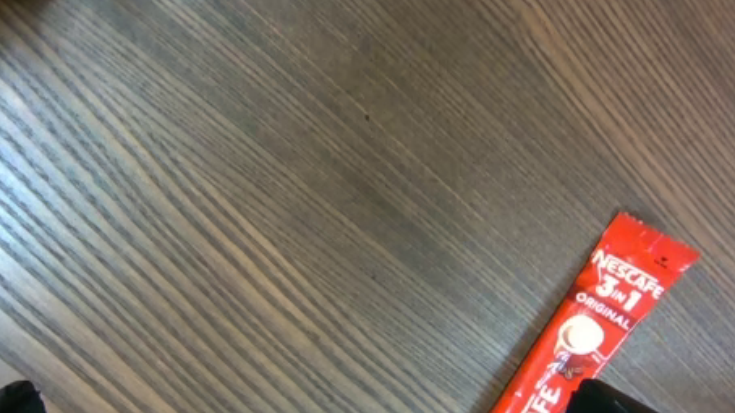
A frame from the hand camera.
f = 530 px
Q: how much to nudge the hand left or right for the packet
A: 137 mm to the right
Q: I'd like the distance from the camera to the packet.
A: ~216 mm
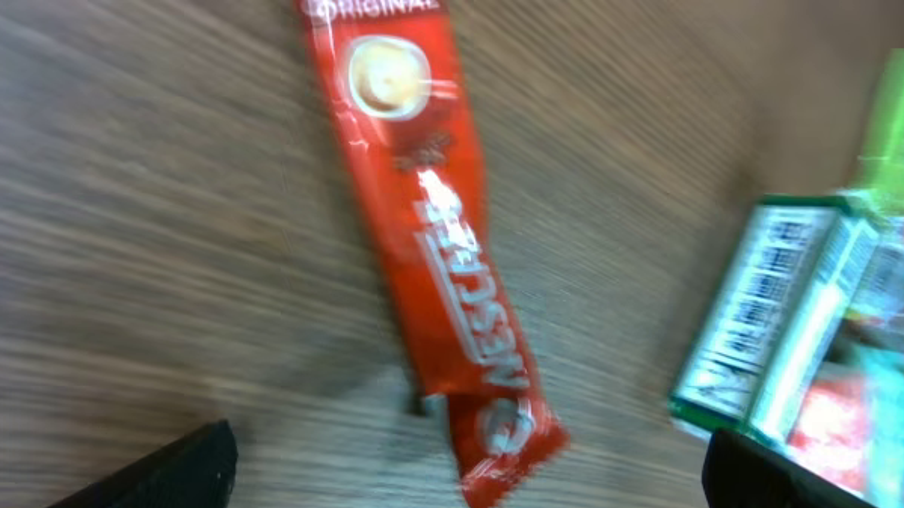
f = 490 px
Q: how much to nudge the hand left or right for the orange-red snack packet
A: 17 mm to the left
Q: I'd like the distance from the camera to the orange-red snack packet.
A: ~95 mm
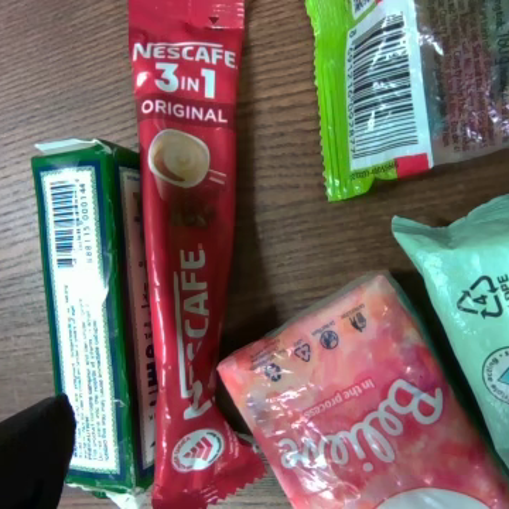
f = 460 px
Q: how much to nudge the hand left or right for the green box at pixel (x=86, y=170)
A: 55 mm to the left
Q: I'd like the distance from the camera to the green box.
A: ~120 mm
